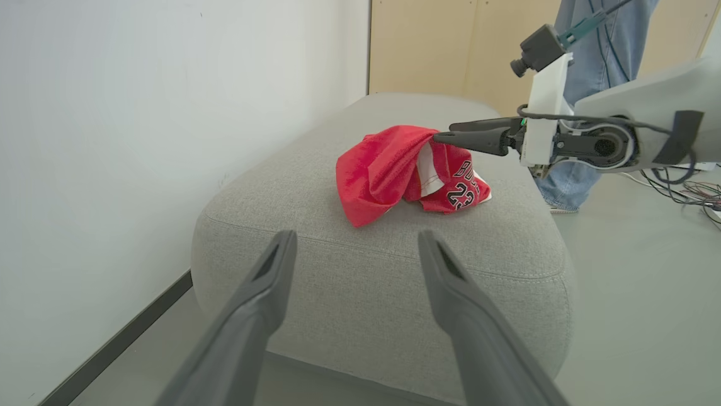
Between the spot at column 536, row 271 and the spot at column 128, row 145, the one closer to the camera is the spot at column 536, row 271.
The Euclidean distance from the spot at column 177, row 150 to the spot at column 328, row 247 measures 50.2 centimetres.
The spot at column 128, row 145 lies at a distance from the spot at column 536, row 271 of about 72.0 centimetres.
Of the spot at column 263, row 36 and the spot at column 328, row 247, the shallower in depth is the spot at column 328, row 247.
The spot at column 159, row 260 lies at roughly 68.4 centimetres from the camera.
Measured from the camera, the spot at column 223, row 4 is 74.8 centimetres away.
